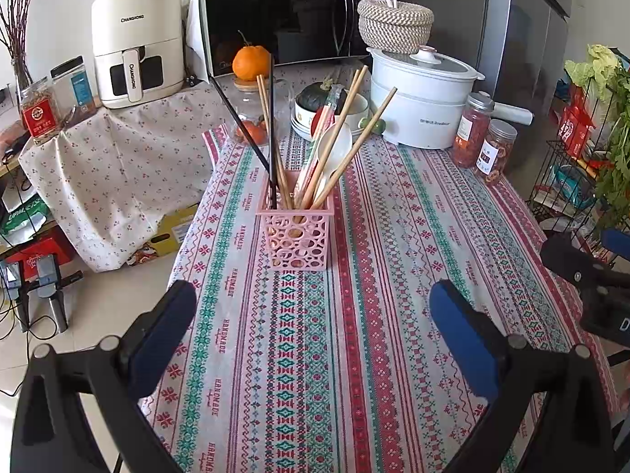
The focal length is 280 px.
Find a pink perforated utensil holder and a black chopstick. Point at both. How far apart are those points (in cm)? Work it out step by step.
Pink perforated utensil holder: at (297, 234), depth ~ 29.3 cm
Black chopstick: at (272, 172), depth ~ 30.8 cm
Gap in the image plane ~ 7.3 cm
Depth gap = 30.8 - 29.3 = 1.5 cm
Distance = sqrt(gap in the image plane**2 + depth gap**2) = sqrt(7.3**2 + 1.5**2) = 7.5 cm
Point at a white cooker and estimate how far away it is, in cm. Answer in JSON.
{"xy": [433, 84], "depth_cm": 43.0}
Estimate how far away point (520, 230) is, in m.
0.370
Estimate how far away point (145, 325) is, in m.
0.070
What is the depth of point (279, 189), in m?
0.319
